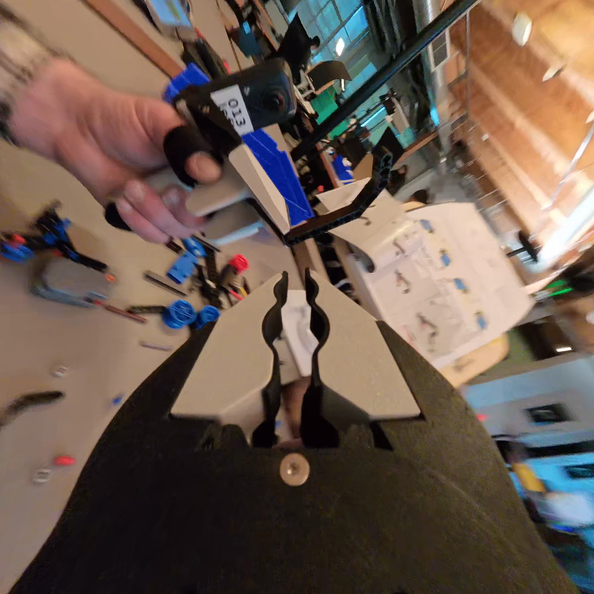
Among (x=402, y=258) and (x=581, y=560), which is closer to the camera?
(x=402, y=258)

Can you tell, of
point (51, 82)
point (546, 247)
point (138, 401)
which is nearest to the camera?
point (138, 401)

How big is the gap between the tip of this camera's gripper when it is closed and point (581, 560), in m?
4.055

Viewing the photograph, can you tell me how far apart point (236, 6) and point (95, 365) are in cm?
193.3

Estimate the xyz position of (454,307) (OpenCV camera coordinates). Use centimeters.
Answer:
(28.6, 1.8, 45.1)

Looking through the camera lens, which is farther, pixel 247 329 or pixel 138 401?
pixel 247 329

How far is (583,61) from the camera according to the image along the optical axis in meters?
2.544

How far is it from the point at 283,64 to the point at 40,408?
337 millimetres

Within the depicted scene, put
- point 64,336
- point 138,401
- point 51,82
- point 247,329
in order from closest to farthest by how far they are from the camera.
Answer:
point 138,401
point 247,329
point 51,82
point 64,336

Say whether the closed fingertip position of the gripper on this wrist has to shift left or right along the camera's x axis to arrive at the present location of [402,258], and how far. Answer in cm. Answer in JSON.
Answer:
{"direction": "right", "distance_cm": 19.2}

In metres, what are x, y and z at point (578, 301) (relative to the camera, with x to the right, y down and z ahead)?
(5.567, 0.089, 4.936)

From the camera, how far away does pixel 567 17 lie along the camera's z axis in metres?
2.678

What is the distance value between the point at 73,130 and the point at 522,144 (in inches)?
270.96

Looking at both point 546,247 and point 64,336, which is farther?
point 546,247

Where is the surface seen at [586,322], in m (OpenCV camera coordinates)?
(5.714, 0.511, 4.925)

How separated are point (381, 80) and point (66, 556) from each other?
125.2 centimetres

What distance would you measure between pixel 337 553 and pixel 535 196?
21.821ft

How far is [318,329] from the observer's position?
106 millimetres

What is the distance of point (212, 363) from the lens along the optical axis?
77 mm

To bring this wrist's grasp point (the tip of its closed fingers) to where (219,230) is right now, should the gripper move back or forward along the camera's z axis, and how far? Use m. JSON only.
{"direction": "forward", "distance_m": 0.046}

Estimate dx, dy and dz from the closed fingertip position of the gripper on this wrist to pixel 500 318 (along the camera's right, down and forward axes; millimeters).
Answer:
(388, 57, 324)

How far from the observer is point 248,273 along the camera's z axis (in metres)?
0.469

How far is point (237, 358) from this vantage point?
0.079m

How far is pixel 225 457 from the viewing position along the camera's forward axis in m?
0.051

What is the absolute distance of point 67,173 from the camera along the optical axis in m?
0.279

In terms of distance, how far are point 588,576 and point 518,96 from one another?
589.4cm

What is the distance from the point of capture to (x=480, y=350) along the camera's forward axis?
44.7 centimetres
